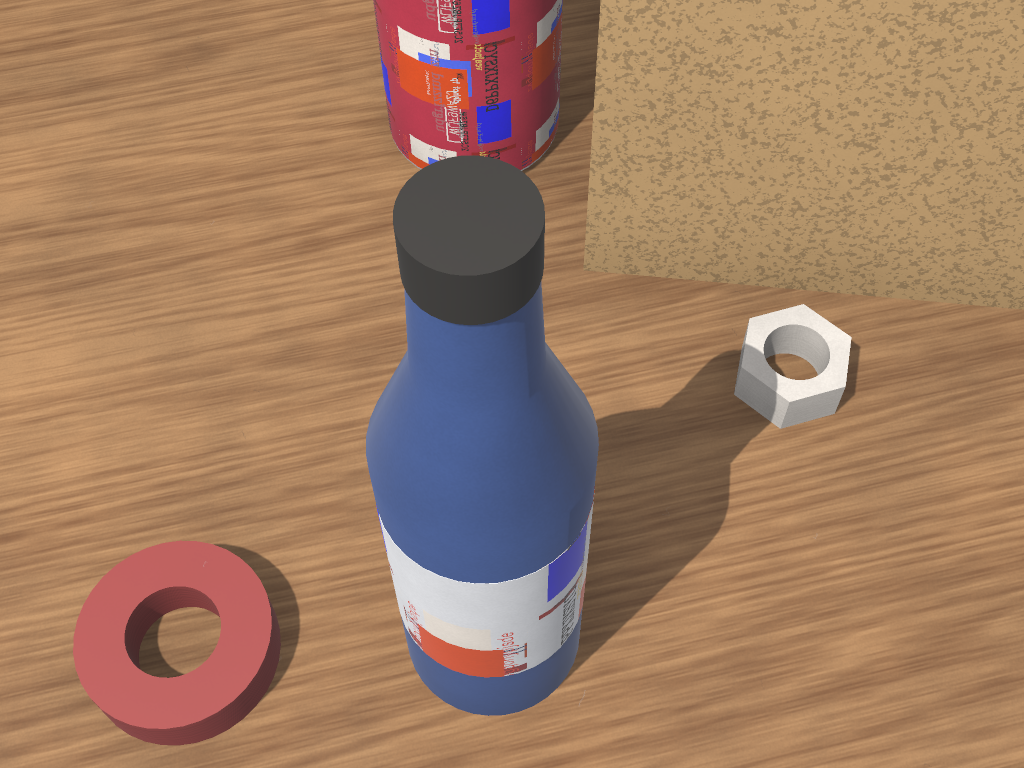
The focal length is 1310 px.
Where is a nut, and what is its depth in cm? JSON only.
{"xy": [801, 342], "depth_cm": 50.5}
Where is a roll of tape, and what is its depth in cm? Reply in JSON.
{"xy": [154, 596], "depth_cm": 44.6}
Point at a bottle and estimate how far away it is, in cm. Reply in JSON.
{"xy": [482, 446], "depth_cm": 30.1}
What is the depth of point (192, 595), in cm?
45.1
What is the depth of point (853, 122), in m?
0.445
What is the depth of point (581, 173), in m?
0.561
